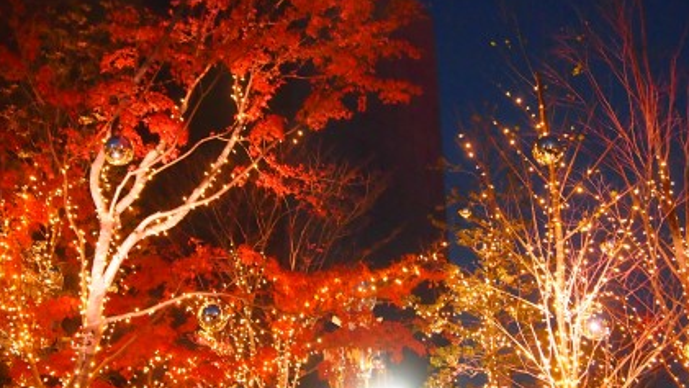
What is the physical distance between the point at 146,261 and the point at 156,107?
4029 mm

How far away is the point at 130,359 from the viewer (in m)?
12.0

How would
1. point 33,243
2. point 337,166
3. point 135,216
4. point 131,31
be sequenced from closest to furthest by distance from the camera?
1. point 131,31
2. point 33,243
3. point 135,216
4. point 337,166

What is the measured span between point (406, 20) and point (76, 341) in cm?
647

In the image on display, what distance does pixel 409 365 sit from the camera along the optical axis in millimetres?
25497

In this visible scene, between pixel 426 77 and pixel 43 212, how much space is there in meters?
19.6

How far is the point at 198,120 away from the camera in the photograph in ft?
74.7

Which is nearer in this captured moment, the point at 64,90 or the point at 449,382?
the point at 64,90

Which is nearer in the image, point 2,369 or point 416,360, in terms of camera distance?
point 2,369

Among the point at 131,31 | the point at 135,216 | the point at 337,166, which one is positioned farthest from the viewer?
the point at 337,166

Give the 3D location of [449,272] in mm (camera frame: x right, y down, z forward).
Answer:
(2080, 1559, 15479)

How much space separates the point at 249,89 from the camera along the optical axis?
10823 mm

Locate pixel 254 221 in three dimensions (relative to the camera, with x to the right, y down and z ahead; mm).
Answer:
(-2178, 676, 19068)

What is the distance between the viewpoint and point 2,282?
11301 mm

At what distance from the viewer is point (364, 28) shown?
1144cm

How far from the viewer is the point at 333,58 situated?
11.4 meters

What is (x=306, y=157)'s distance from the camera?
20.7 meters

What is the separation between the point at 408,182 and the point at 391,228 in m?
2.10

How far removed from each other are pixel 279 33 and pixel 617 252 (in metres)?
5.40

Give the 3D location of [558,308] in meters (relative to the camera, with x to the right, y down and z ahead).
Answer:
(2.39, 1.28, 8.65)

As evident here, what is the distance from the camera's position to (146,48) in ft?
35.4

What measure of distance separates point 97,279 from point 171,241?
323 inches
